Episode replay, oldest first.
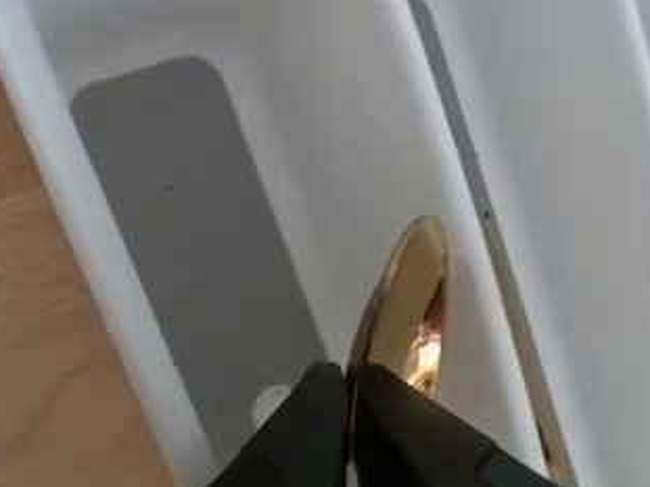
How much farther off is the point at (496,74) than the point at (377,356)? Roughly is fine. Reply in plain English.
By about 6 centimeters.

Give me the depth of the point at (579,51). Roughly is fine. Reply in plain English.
Maybe 18 centimeters.

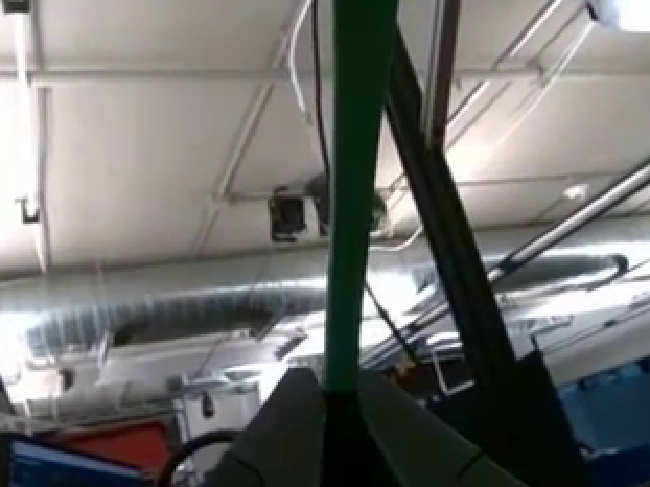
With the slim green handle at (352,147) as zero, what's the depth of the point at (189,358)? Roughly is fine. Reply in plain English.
511 centimeters, approximately.

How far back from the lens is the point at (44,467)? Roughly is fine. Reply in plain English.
Roughly 101 centimeters from the viewpoint.

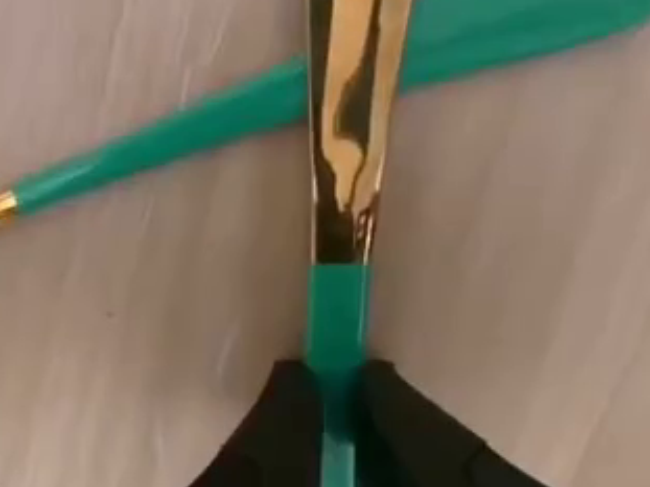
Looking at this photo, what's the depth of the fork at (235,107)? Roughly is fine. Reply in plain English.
Depth: 9 centimeters.

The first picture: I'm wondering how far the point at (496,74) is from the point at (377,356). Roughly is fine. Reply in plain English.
Somewhere around 9 centimeters.

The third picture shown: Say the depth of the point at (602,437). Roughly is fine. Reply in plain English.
It's 11 centimeters away.

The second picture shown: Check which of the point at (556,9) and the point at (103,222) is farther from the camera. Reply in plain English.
The point at (103,222) is further.

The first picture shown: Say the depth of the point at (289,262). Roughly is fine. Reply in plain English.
Roughly 14 centimeters.

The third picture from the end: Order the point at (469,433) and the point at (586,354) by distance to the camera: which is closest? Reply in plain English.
The point at (469,433) is the nearer one.

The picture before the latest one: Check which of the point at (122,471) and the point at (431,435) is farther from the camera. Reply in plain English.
the point at (122,471)

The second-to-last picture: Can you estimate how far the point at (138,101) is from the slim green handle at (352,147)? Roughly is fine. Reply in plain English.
That's roughly 325 centimeters.

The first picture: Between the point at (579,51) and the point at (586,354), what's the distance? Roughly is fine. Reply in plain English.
It comes to 8 centimeters.

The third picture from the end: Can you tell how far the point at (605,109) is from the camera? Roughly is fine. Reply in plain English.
Depth: 18 centimeters.

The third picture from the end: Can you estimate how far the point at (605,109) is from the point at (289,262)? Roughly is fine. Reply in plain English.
Somewhere around 10 centimeters.

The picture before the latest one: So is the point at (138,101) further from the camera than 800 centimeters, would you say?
No

